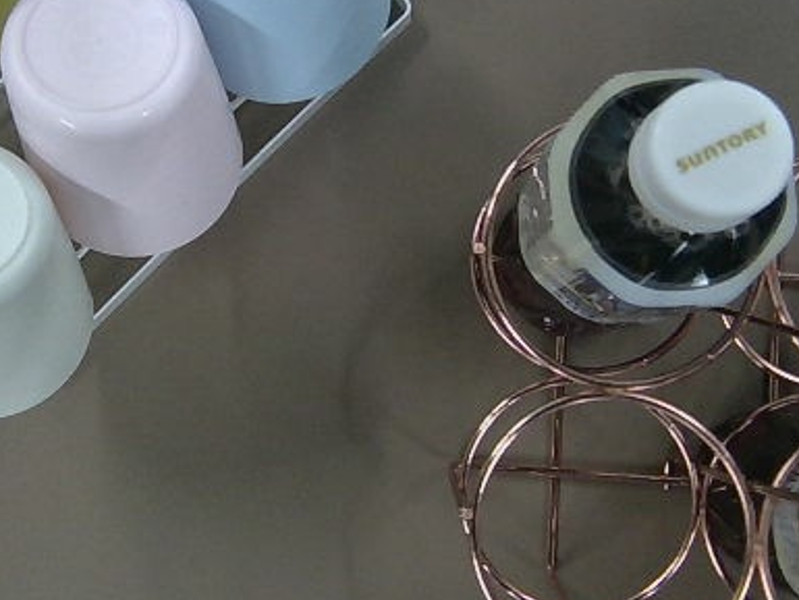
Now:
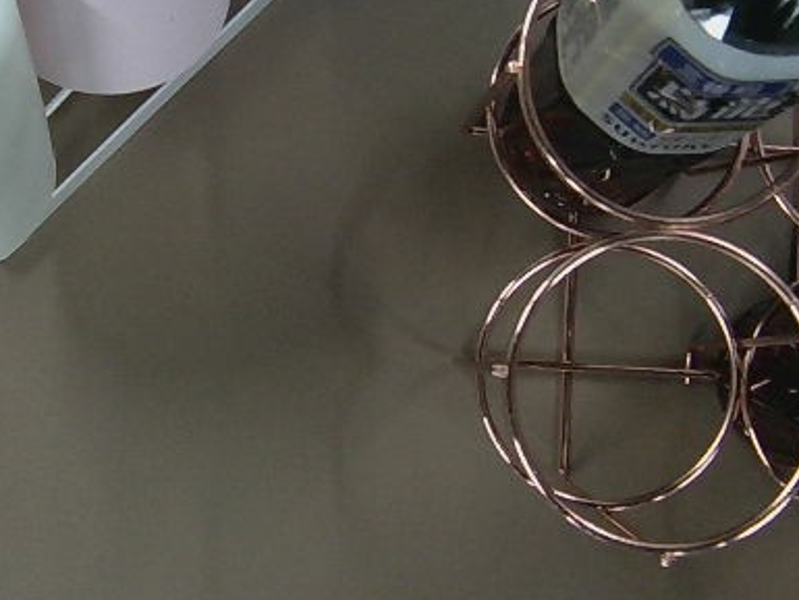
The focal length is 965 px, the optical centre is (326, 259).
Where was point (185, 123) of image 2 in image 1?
[212, 248]
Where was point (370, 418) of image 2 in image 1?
[376, 516]
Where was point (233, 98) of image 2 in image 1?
[254, 226]
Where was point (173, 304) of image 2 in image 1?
[201, 410]
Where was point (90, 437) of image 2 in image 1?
[128, 528]
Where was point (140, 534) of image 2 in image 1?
out of view
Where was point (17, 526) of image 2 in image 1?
out of view
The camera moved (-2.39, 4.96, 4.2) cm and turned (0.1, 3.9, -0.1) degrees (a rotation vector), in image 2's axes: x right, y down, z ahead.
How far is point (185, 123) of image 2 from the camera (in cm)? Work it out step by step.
Same point in image 1: (212, 248)
Lens distortion: small
Without the rotation = (212, 248) rotated by (-0.1, -3.9, 0.1) degrees = (145, 249)
Disparity in y = 249 − 123 = 126 px
Pixels from centre = 249 − 259 = -10 px
Depth = (focal length × move down − pixels from centre × move ahead) / disparity = (965 × 4.96 − (-10) × 4.2) / 126 = (4786.4 − (-42)) / 126 = 4828.4 / 126 = 38.3 cm
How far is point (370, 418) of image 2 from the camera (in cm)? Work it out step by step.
Same point in image 1: (376, 516)
Lens distortion: small
Without the rotation = (376, 516) rotated by (-0.1, -3.9, 0.1) degrees = (310, 518)
Disparity in y = 518 − 418 = 100 px
Pixels from centre = 518 − 259 = 259 px
Depth = (focal length × move down − pixels from centre × move ahead) / disparity = (965 × 4.96 − 259 × 4.2) / 100 = (4786.4 − 1087.8) / 100 = 3698.6 / 100 = 37.0 cm
